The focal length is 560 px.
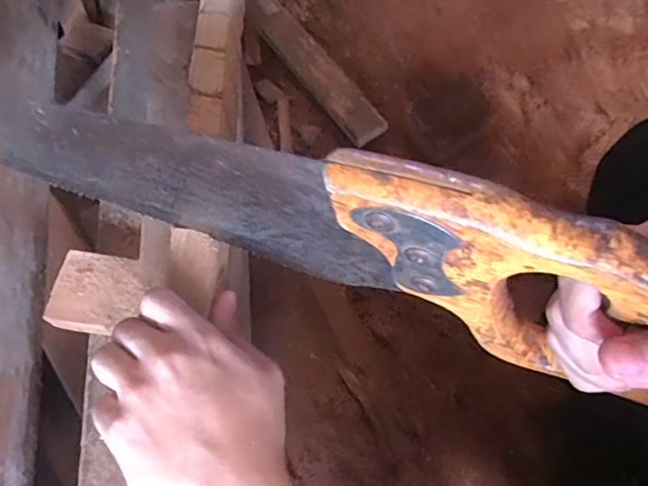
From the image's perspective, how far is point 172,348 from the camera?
0.263 meters

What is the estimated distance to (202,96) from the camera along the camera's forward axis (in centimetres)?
36.2

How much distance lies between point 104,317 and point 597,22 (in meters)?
0.952

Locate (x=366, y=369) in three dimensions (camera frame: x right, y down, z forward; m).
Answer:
(0.053, 0.159, 0.695)

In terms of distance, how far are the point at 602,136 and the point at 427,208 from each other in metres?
0.785

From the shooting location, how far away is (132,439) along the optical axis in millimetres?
242

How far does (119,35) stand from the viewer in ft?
1.904

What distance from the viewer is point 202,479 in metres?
0.236

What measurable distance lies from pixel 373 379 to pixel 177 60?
0.440 m

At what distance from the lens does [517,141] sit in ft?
2.938

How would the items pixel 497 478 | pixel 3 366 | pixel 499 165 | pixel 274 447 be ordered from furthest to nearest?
1. pixel 499 165
2. pixel 497 478
3. pixel 3 366
4. pixel 274 447

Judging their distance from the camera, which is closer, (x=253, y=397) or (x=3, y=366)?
(x=253, y=397)

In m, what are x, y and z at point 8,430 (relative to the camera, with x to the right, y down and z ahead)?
(-0.230, 0.137, 0.400)

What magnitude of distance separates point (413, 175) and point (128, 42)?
1.496ft

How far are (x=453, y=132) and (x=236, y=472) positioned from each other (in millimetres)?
757

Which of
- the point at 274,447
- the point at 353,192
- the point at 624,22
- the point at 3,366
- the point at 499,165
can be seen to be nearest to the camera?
the point at 353,192

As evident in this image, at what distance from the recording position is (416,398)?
693 mm

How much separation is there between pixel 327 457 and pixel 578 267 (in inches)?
20.79

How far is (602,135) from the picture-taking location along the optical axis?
882 millimetres

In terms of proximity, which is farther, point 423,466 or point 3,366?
point 423,466

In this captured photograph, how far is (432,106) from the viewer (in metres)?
0.897

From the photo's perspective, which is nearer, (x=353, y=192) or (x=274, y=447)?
(x=353, y=192)

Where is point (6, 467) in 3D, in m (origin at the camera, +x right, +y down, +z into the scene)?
(-0.227, 0.161, 0.391)
